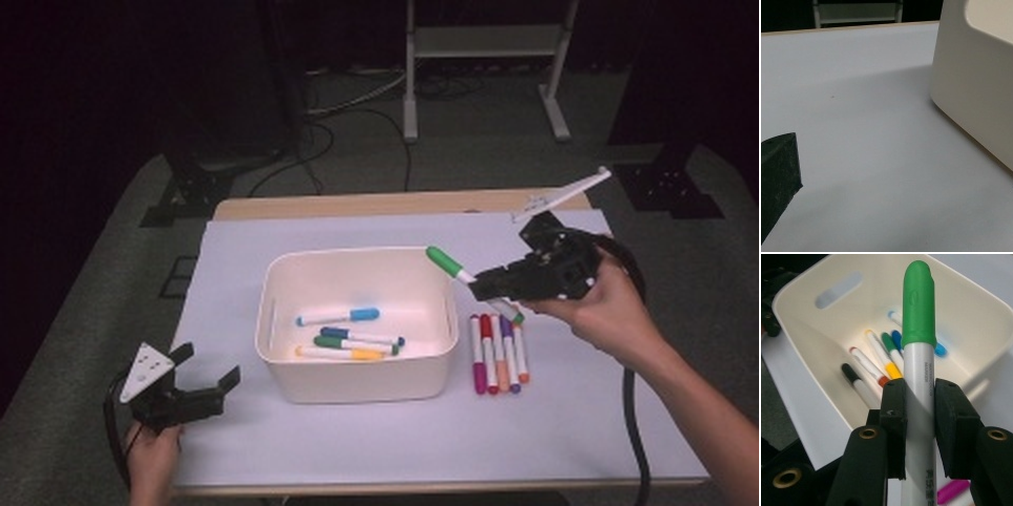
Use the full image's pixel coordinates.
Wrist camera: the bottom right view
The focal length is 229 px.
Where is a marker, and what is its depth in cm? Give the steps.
Location: (918, 333)
Opposite edges: (906, 383), (933, 383)
Size in pixels = 933 - 906 = 27 px
Physical size ≈ 1.1 cm
Distance from the camera = focal length × physical size / size in pixels = 229 × 1.1 / 27 = 9.3 cm
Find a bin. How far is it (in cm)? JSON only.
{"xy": [993, 319], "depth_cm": 23.9}
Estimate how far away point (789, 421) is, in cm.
118.0
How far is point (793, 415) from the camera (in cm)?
38.1
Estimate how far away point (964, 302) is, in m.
0.268
